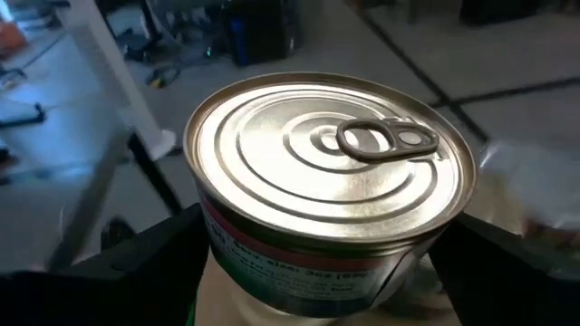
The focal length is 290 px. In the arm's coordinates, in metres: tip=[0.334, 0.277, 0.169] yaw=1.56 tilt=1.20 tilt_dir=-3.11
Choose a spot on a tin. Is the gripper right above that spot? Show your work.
Tin: pixel (331, 195)
Going straight down, the gripper lands at: (319, 216)
Offset right in the image ≈ 0.003 m
Offset up in the image ≈ -0.017 m (measured in the arm's xy plane; from this camera angle, the point appears above the landing spot)
Image right, in the arm's axes = (cos(yaw), sin(yaw)) = (cos(1.56), sin(1.56)) = (0.011, 1.000)
Image up, in the arm's axes = (-sin(yaw), cos(yaw)) = (-1.000, 0.011)
Move = offset right × image right + offset up × image up = 0.003 × (0.011, 1.000) + (-0.017) × (-1.000, 0.011) = (0.017, 0.003) m
Goal = tip + move = (0.334, 0.277) + (0.017, 0.003) = (0.351, 0.280) m
Length of the move = √(0.017² + 0.003²) = 0.017 m
Lined up (within 0.02 m)? 0.017 < 0.02, so yes
